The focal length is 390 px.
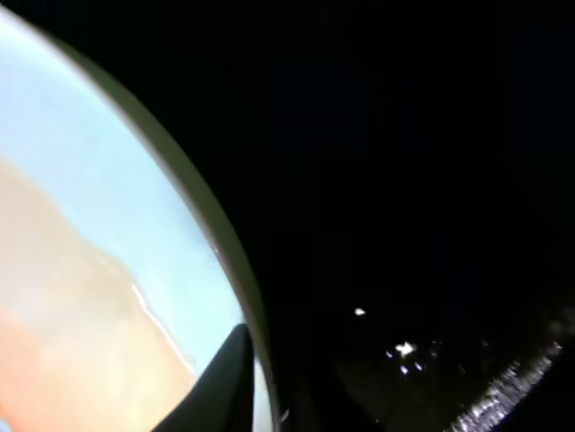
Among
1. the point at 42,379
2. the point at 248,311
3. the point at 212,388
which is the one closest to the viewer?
the point at 212,388

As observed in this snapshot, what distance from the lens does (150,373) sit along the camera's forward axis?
0.392ft

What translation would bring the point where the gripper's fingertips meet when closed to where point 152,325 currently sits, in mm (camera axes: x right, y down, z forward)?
(-35, -1, 20)

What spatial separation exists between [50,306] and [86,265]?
24mm

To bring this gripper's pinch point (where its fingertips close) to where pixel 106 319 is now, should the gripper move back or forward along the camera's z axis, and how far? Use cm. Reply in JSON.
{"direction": "forward", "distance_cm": 2.5}

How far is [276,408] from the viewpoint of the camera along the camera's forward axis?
0.349 feet

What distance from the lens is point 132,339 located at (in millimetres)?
119

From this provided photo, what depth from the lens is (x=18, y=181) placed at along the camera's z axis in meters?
0.111

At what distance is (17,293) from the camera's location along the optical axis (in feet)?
0.413

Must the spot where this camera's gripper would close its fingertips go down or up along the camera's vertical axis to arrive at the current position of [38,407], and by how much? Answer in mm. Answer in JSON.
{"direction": "down", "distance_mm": 36}

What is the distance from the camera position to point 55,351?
12.9 centimetres

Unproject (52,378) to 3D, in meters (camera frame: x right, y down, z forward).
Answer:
(-0.083, 0.057, 0.132)

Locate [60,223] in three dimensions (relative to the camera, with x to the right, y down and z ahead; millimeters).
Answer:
(-68, 2, 112)

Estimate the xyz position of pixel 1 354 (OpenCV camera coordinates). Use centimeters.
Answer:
(-10.5, 5.1, 13.6)

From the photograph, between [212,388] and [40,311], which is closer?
[212,388]

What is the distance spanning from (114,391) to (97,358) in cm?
1.3

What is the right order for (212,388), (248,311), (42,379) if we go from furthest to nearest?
(42,379) > (248,311) > (212,388)

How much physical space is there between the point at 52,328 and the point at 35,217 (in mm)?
39

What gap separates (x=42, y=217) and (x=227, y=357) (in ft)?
0.257

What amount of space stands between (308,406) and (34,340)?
116 mm

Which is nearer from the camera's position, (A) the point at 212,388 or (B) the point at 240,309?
(A) the point at 212,388

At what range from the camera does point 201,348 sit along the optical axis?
11.1cm

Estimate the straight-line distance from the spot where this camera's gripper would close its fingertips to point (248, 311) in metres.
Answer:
0.012

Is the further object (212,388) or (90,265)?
(90,265)

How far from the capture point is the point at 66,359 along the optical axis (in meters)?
0.128

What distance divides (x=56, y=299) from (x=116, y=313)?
0.023 meters

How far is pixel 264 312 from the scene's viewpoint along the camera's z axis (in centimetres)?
9.9
